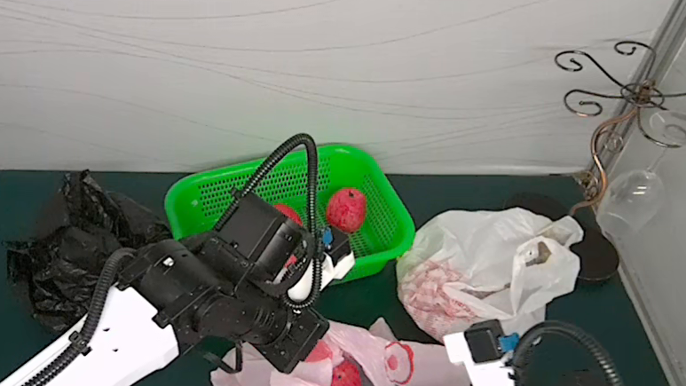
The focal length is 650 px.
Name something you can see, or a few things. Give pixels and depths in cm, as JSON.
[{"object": "black plastic bag", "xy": [85, 235], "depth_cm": 97.6}, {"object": "bronze curled hook stand", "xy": [664, 122], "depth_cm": 83.1}, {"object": "clear glass on stand", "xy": [636, 193], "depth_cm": 89.2}]
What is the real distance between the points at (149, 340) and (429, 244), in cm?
70.3
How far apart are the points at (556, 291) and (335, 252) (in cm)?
52.4
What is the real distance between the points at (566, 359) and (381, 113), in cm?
52.9
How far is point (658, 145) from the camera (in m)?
0.824
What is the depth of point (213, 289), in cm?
50.4
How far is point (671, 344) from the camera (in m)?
1.064
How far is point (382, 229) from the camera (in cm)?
112.2
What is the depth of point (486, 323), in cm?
59.4
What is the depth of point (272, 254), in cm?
57.3
